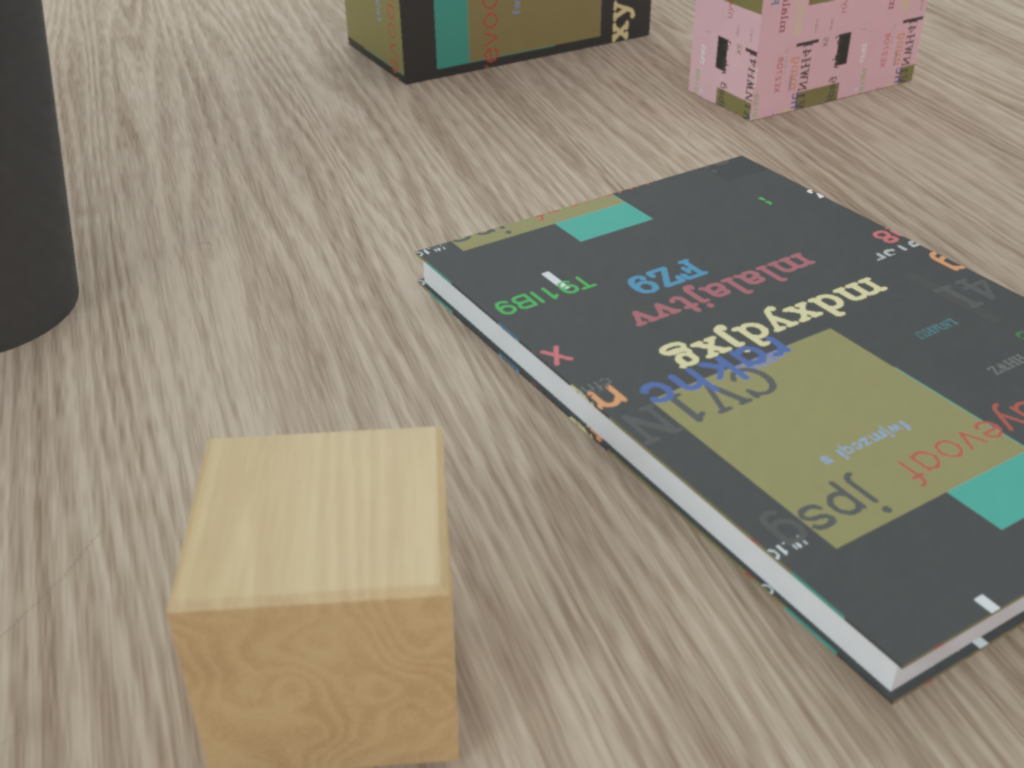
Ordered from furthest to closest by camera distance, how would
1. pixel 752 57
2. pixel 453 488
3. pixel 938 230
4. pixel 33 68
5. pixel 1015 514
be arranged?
pixel 752 57
pixel 938 230
pixel 33 68
pixel 453 488
pixel 1015 514

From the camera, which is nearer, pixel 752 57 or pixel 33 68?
pixel 33 68

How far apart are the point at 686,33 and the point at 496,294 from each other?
0.281 meters

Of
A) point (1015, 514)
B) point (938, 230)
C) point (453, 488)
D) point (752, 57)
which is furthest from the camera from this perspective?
point (752, 57)

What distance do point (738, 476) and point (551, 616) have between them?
0.054 m

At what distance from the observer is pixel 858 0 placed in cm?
44.6

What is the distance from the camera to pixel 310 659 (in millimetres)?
184

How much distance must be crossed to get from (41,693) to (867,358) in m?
0.208

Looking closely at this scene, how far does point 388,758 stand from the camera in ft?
0.658

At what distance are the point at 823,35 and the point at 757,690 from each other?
31.3 cm

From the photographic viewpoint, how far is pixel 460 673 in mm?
220

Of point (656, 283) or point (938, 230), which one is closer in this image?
point (656, 283)

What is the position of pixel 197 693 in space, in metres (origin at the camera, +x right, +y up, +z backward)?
(-0.052, -0.052, -0.187)

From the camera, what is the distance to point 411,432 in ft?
0.693

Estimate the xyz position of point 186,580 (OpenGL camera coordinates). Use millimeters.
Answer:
(-52, -32, -180)

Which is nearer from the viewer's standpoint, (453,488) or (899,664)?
(899,664)

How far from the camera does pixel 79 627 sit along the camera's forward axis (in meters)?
0.231

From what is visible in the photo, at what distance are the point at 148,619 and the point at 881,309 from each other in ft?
0.675

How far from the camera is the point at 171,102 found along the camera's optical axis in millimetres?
476

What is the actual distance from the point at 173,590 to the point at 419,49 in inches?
13.89

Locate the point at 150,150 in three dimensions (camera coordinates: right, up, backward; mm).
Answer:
(-140, 91, -435)

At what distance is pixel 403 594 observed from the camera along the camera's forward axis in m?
0.178

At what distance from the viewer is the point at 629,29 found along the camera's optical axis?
0.533 m
